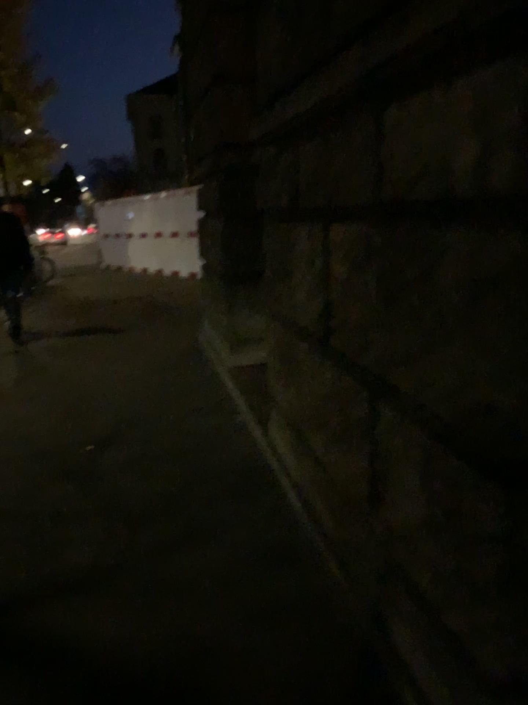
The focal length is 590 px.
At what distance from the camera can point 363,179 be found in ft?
5.96

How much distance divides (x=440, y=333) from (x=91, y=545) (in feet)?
6.09

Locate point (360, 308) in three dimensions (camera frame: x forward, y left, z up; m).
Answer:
(1.90, -0.31, 0.12)

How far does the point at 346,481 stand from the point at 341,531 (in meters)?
0.22

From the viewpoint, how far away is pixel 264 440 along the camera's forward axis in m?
3.52

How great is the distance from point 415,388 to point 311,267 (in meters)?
0.97

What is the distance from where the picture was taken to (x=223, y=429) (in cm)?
383

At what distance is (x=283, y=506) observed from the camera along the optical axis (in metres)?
2.78

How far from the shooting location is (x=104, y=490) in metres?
3.06

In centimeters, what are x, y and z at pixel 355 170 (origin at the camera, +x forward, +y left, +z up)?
(189, -30, 56)

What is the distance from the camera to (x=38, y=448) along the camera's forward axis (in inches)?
145

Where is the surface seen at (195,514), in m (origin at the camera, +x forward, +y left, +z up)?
(2.74, 0.31, -0.79)

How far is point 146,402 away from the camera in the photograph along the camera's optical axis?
452cm

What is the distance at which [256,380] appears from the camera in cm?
434

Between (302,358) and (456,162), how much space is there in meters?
1.45

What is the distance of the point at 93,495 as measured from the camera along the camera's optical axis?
118 inches
